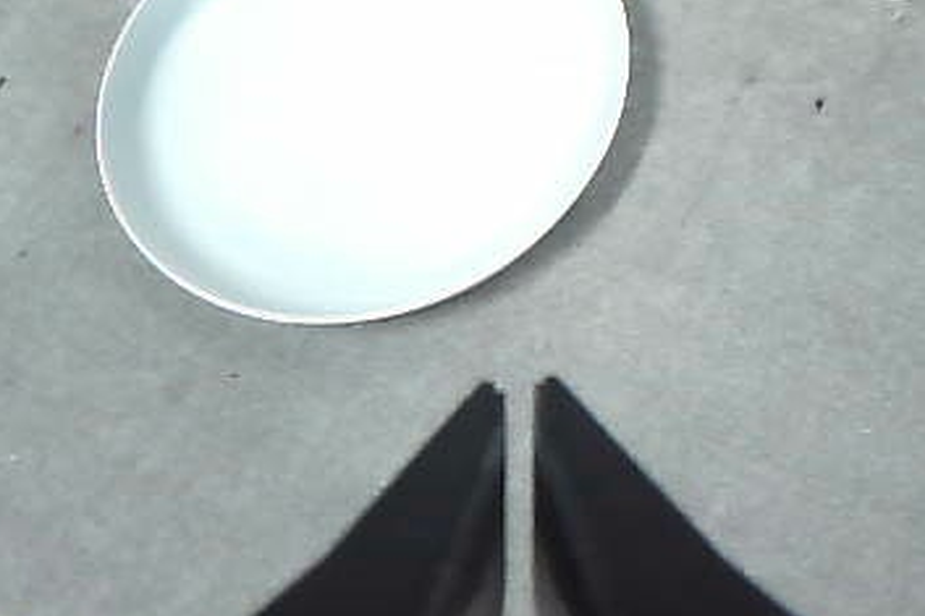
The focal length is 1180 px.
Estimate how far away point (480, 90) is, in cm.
40.6
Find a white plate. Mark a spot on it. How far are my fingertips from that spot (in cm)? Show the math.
Where the fingertips would meet: pixel (523, 419), depth ≈ 12.3 cm
White plate: pixel (368, 85), depth ≈ 41.5 cm
Forward = object depth - fingertip depth = 41.5 - 12.3 = 29.2 cm
Right of the fingertips ≈ -5.2 cm
Down from the fingertips ≈ -4.7 cm
Straight-line distance = sqrt(forward^2 + right^2 + down^2) = sqrt(29.2^2 + (-5.2)^2 + (-4.7)^2) = 30.0 cm
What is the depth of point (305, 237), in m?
0.387
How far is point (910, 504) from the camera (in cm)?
32.1
